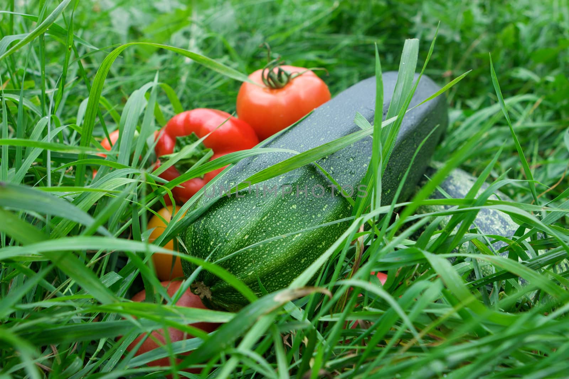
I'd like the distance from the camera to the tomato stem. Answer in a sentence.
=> Relative to the camera, the tomato stem sits at a depth of 0.421 metres.
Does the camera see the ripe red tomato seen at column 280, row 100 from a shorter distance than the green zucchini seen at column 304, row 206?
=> no
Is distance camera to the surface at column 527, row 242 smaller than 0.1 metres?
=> no
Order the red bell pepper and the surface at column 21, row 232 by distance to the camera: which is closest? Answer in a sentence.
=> Of the red bell pepper and the surface at column 21, row 232, the one in front from the camera's view is the surface at column 21, row 232.
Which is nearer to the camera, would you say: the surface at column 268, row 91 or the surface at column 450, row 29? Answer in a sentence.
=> In the comparison between the surface at column 268, row 91 and the surface at column 450, row 29, the closer to the camera is the surface at column 268, row 91.
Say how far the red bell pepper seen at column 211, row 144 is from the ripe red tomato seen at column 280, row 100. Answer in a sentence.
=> Measured in 3D, the distance from the red bell pepper seen at column 211, row 144 to the ripe red tomato seen at column 280, row 100 is 0.069 metres.
